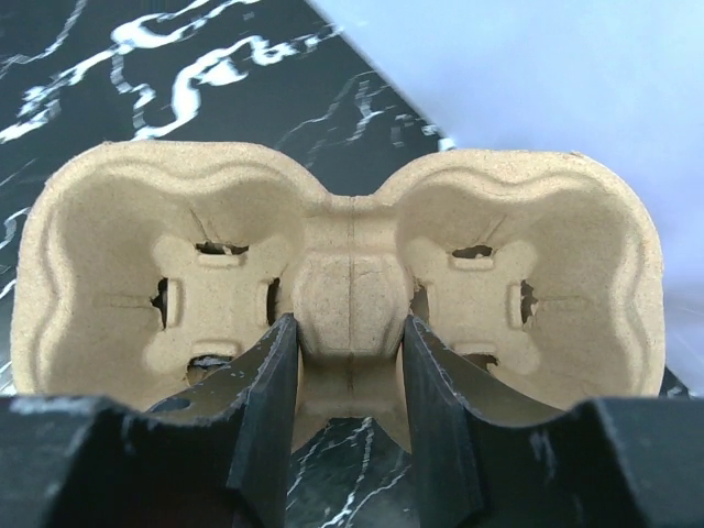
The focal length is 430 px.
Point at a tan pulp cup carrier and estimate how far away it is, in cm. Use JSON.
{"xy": [526, 255], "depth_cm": 18.0}
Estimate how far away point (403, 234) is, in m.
0.159
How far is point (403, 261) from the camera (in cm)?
16.3
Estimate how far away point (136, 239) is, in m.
0.161
